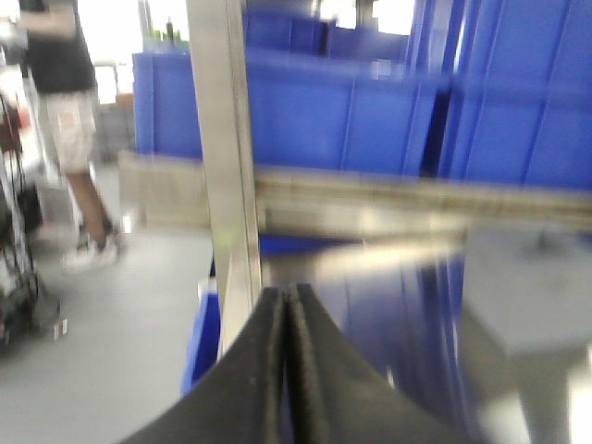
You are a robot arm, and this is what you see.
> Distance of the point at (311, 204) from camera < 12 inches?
No
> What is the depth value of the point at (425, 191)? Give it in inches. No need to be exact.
Estimated at 26 inches.
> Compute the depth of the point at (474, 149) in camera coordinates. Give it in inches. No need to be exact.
Somewhere near 27 inches.
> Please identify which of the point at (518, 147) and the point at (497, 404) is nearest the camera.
The point at (497, 404), it seems.
